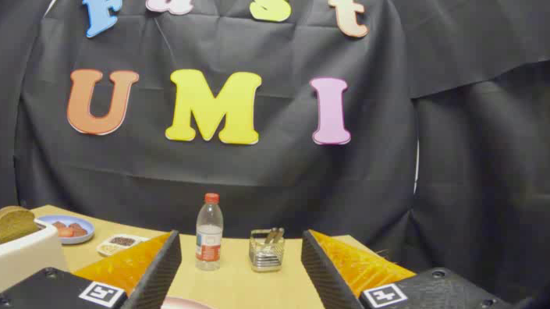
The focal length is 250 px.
If you stretched a string from point (424,238) straight to point (51,26), how long would it be?
Answer: 2.035 m
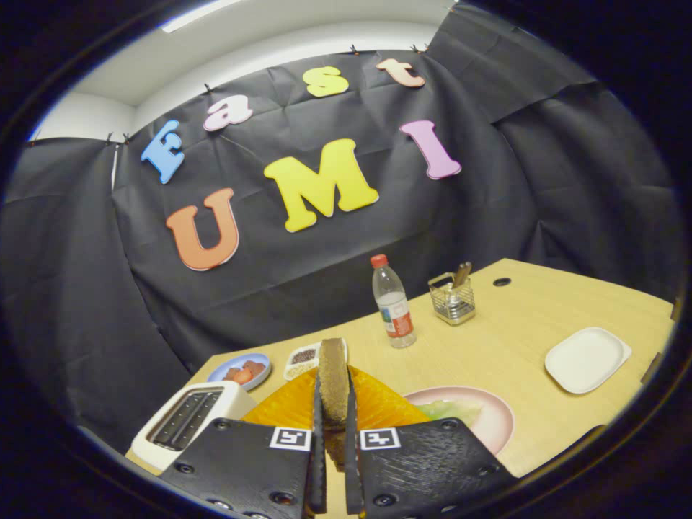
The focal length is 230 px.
If you stretched a string from point (444,184) straight to point (506,176), how long would it be?
Answer: 0.339 m
